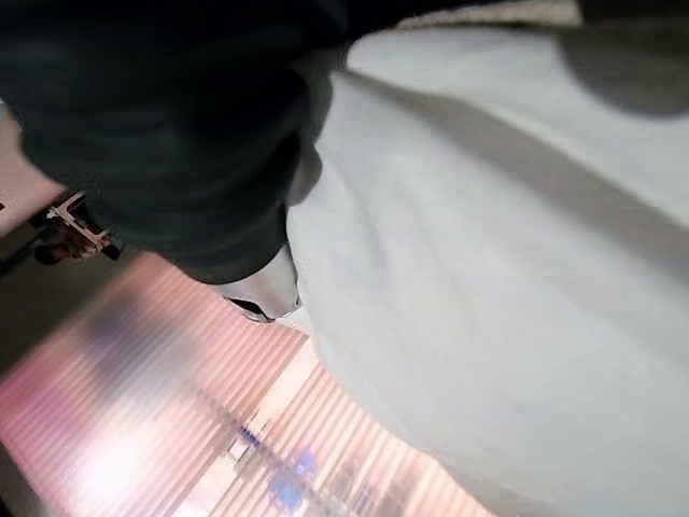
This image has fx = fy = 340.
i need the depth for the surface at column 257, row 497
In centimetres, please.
123.6
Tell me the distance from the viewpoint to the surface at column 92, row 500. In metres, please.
1.220
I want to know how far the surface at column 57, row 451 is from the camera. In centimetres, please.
128.3
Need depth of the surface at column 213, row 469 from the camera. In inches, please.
50.1
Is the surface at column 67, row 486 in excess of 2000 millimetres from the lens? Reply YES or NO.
NO
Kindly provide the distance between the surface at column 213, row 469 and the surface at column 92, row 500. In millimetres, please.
437
